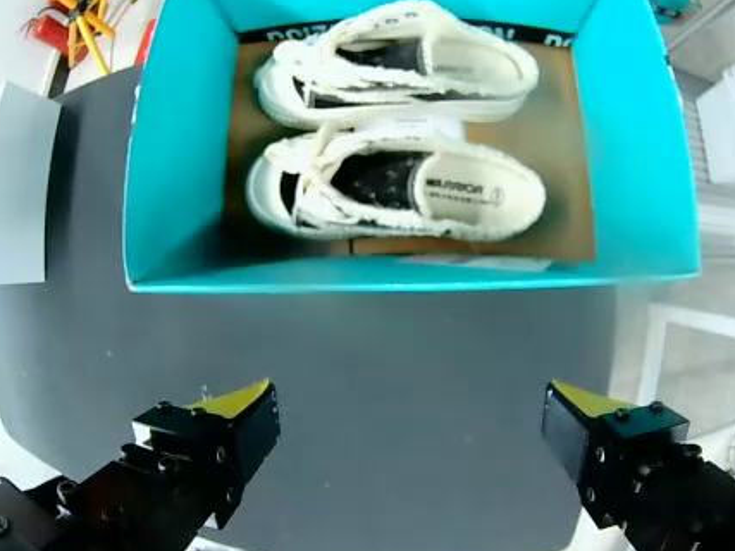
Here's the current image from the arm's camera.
[INFO] z offset pixel (670, 379) from pixel (276, 374): 60 cm
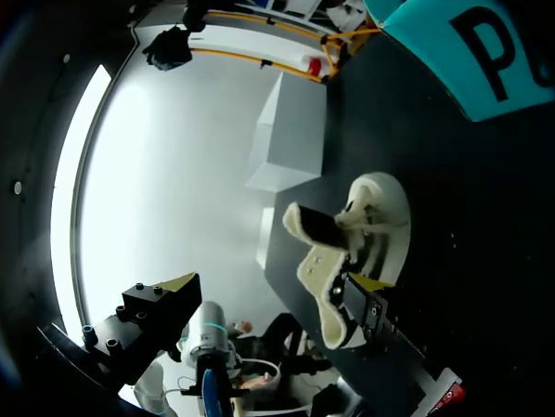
[INFO] z offset pixel (267, 320) from pixel (268, 188): 93 cm
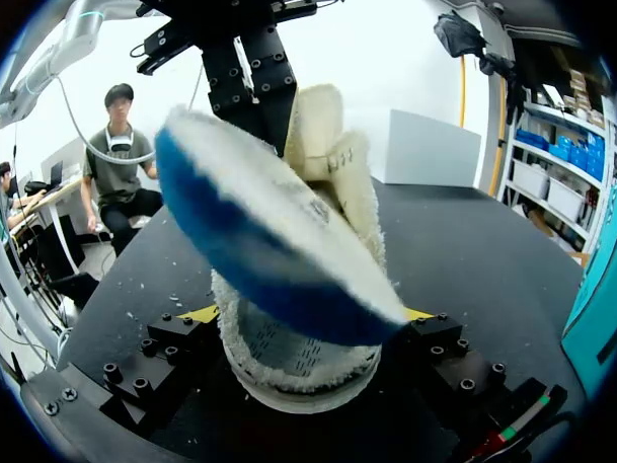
[INFO] z offset pixel (412, 73) from pixel (394, 193): 90 cm
